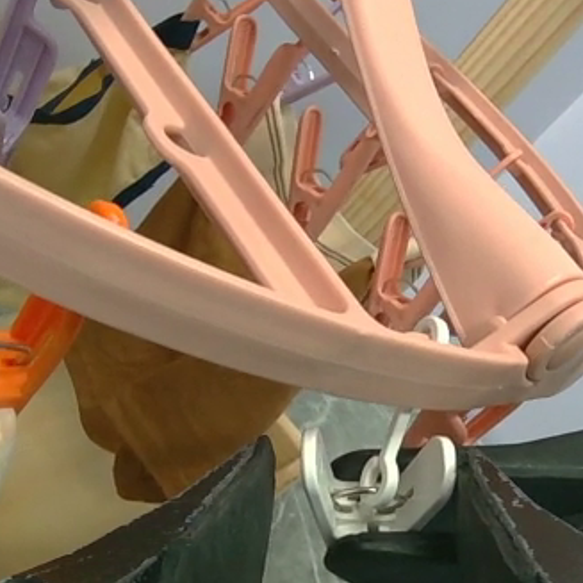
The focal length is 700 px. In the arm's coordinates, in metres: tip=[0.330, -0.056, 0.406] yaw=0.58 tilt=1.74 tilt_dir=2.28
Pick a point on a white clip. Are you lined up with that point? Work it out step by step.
White clip: pixel (396, 501)
Going straight down, the gripper lands at: (360, 460)
Error right in the picture ~ 0.012 m
Error up in the picture ~ -0.004 m
Picture right, in the arm's axes = (cos(yaw), sin(yaw)) = (cos(0.58), sin(0.58)) = (0.836, 0.548)
Picture up, in the arm's axes = (-sin(yaw), cos(yaw)) = (-0.548, 0.836)
Move = error right * picture right + error up * picture up = 0.012 * (0.836, 0.548) + (-0.004) * (-0.548, 0.836) = (0.012, 0.003) m
New position = tip + move = (0.330, -0.056) + (0.012, 0.003) = (0.342, -0.053) m
Distance to move = sqrt(0.012**2 + 0.003**2) = 0.012 m
Lined up (within 0.02 m)? 0.012 < 0.02, so yes
